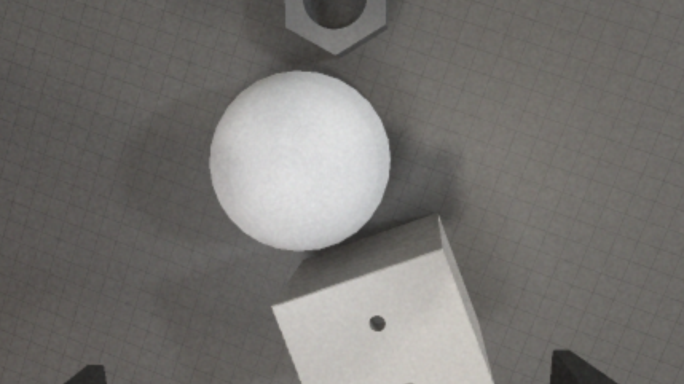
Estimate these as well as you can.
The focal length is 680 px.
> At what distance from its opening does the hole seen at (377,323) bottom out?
~0.7 cm
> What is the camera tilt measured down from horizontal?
~79 degrees
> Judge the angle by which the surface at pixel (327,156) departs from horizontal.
~26 degrees
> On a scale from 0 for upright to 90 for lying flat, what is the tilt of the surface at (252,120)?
~53 degrees
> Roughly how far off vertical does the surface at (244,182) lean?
~65 degrees
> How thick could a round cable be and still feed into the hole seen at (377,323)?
~0.6 cm
